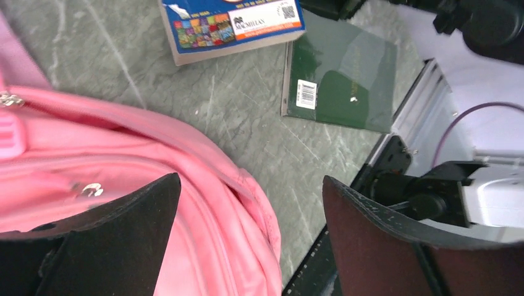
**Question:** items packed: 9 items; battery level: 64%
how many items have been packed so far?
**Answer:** 9 items have been packed so far.

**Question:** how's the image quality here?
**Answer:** a bit soft and grainy

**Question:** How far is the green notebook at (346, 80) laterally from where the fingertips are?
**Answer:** Close to 5.0in right.

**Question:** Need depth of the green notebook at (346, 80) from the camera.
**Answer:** Estimated at 15.3in.

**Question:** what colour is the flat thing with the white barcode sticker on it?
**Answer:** it's dark green.

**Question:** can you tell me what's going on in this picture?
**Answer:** a gripper's dark fingers are over a grey surface with a soft pink case, a colourful box and a flat item with a barcode label, with some dark equipment off to the right.

